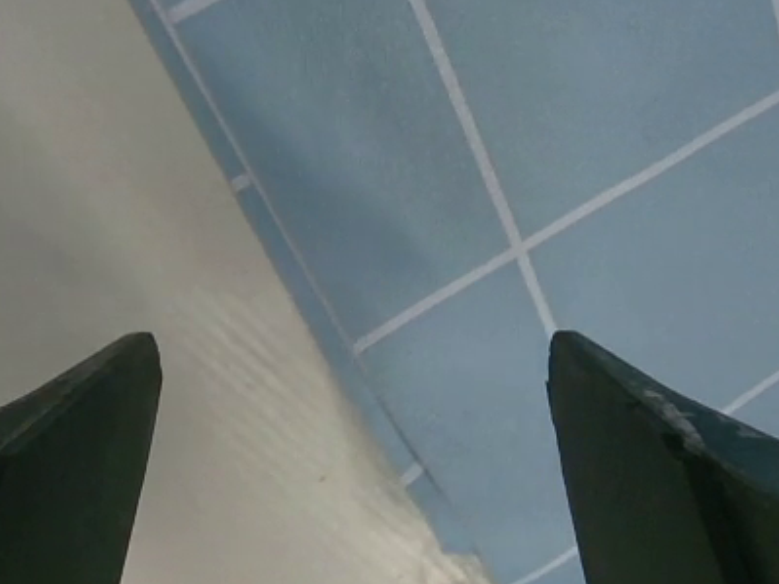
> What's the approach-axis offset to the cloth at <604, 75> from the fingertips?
Approximately 5.8 centimeters.
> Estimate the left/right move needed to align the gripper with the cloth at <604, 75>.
Right: 5.8 centimeters.
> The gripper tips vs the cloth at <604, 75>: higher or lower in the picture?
Lower.
